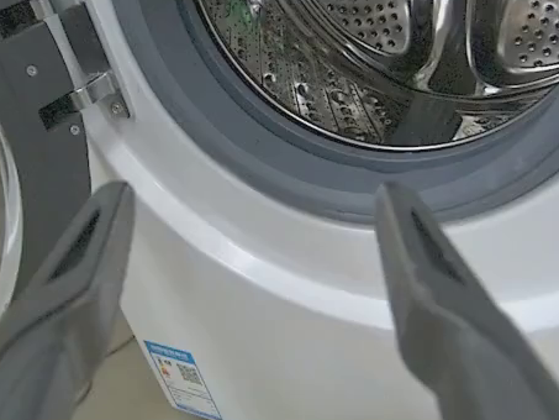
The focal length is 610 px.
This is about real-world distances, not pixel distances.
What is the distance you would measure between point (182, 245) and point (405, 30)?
0.39 m

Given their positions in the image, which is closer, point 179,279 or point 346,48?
point 179,279

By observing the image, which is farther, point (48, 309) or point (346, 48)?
point (346, 48)

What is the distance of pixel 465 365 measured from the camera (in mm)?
79

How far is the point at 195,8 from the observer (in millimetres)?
467

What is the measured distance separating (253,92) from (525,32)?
347mm

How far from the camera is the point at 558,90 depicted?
329 millimetres

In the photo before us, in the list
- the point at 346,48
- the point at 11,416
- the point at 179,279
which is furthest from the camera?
the point at 346,48

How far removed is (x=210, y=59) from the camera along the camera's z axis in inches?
18.92

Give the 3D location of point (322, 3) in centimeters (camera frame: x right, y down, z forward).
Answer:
(5.0, -24.6, 71.0)

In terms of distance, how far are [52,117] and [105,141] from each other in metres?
0.07

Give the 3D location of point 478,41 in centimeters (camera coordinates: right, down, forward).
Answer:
(22.9, -19.5, 70.5)

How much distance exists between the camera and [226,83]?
485mm

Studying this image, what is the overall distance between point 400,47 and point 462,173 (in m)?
0.40

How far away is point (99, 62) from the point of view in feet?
1.51

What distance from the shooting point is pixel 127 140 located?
507mm

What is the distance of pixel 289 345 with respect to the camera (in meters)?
0.53

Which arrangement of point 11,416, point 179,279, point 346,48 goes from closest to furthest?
1. point 11,416
2. point 179,279
3. point 346,48

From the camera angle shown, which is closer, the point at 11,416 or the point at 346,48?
the point at 11,416

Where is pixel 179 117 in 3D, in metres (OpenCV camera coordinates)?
(-0.079, -0.071, 0.463)

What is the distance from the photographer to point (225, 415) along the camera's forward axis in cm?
67.1

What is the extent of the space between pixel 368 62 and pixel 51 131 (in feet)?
1.41

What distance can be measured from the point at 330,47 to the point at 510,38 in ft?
0.66
